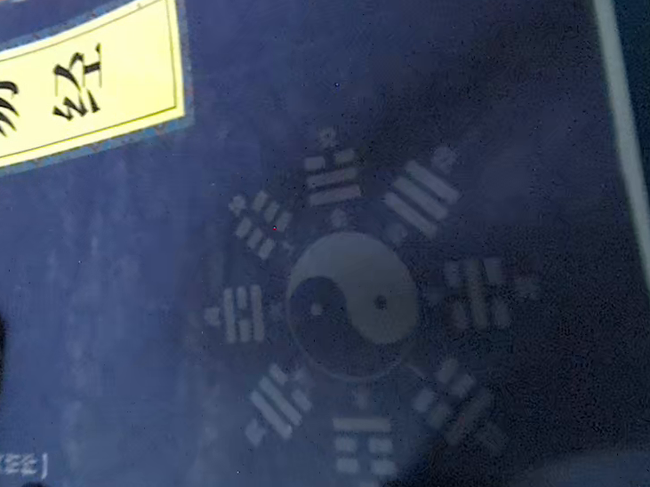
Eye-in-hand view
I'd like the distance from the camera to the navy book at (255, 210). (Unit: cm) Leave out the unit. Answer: 12.5
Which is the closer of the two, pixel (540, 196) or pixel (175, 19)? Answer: pixel (540, 196)
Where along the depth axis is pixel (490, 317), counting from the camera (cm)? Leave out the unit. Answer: 10.9
